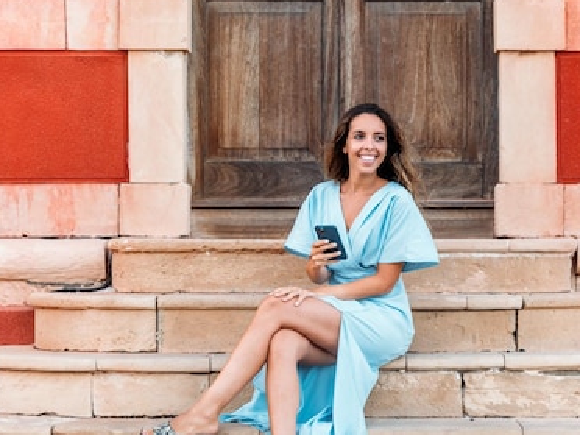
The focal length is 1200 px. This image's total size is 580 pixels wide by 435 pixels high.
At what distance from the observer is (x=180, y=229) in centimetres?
628

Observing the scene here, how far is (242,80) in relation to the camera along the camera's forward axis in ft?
22.5

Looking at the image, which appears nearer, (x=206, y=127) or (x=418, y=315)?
(x=418, y=315)

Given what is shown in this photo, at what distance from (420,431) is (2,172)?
2.75m

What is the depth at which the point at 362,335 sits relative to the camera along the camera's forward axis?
4.97m

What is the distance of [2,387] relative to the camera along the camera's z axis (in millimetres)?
5414

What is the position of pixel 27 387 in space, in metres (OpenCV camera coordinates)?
(-1.16, 0.75, 5.36)

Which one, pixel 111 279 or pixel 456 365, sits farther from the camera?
pixel 111 279

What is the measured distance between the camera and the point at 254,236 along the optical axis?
264 inches

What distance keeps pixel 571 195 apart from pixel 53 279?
8.88 ft

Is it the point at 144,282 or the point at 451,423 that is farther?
the point at 144,282

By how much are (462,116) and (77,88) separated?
2125 mm

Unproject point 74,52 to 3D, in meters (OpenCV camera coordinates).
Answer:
(-1.12, -0.86, 6.36)

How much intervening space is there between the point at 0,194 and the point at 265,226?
4.71ft

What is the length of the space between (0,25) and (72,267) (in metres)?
1.32

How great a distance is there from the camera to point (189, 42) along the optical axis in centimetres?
634

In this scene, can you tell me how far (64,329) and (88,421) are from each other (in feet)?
2.12

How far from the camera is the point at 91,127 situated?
20.9ft

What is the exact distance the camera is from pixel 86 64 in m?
6.35

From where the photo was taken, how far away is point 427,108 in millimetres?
6787

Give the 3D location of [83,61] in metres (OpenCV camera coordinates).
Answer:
(-1.07, -0.81, 6.35)
